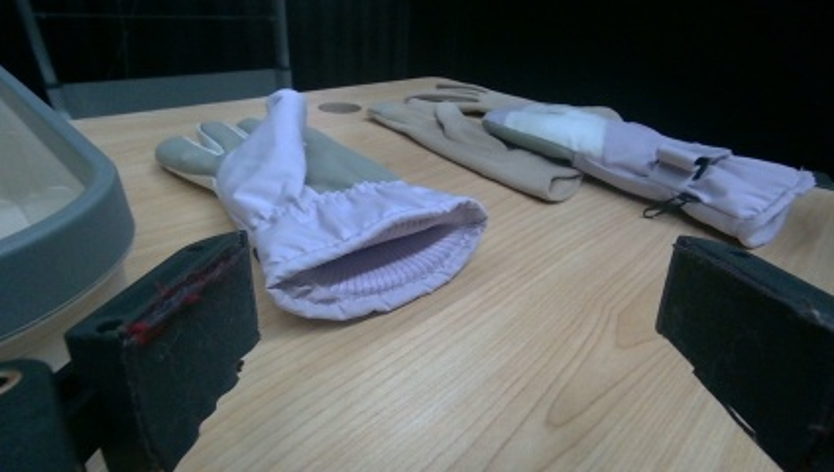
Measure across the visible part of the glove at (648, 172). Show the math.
True span ≈ 23.1 cm
Opposite edges: (484, 126), (787, 212)
Span in the image = sqrt((787 - 484)^2 + (212 - 126)^2) = 315 px
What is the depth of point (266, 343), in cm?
17.5
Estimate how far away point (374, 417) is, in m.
0.149
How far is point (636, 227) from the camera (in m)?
0.289
